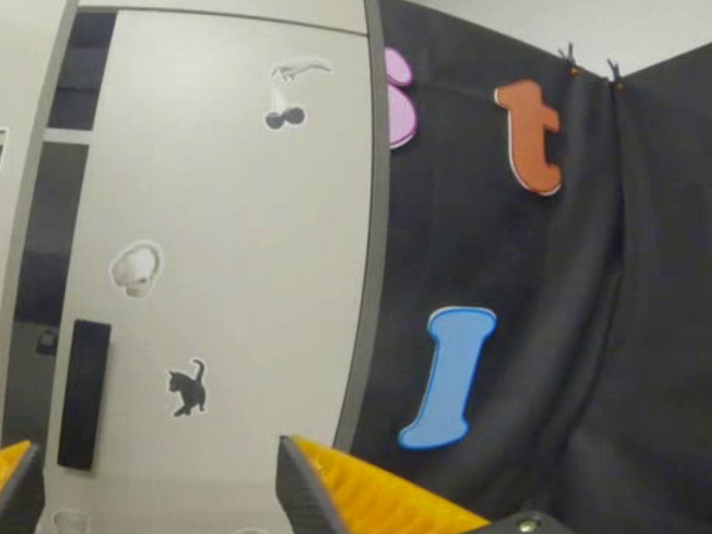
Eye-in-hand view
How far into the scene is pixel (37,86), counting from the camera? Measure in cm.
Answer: About 32.8 cm.
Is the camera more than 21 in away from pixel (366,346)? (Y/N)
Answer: N.
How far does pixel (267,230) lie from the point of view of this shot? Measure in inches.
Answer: Pixel (267,230) sits about 15.7 in away.
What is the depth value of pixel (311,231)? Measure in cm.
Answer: Approximately 41.2 cm.
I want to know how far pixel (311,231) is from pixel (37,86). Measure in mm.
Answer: My estimate is 296 mm.
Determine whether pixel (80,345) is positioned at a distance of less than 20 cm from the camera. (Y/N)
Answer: N.
